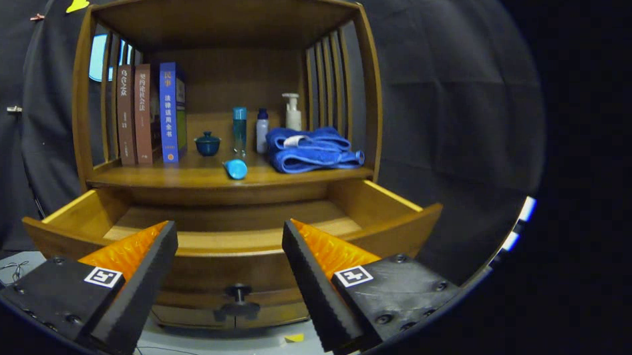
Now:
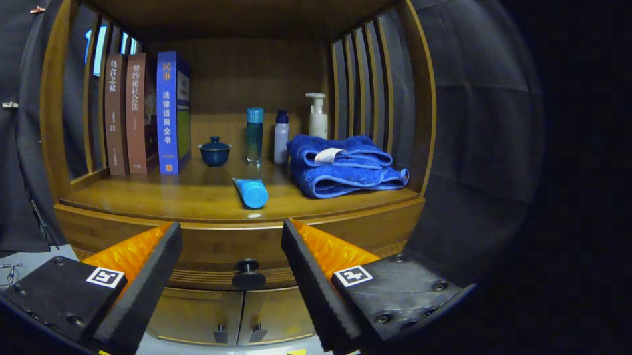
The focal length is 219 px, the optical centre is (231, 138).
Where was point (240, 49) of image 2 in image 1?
[226, 57]
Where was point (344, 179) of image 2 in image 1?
[306, 158]
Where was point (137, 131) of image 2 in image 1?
[145, 128]
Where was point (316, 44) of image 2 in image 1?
[292, 51]
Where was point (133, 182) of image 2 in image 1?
[141, 169]
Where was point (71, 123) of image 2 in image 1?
hidden
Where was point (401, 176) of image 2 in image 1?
[356, 157]
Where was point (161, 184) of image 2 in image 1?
[164, 170]
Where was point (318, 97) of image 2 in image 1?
[292, 97]
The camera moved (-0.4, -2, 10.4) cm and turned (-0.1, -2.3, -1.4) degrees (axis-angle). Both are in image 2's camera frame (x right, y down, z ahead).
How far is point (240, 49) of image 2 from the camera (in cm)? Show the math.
In image 1: (226, 57)
Lens distortion: too large to triangulate
Depth by eye ~ 54.5 cm
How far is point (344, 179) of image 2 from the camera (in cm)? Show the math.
In image 1: (306, 158)
Lens distortion: too large to triangulate
Depth by eye ~ 26.8 cm
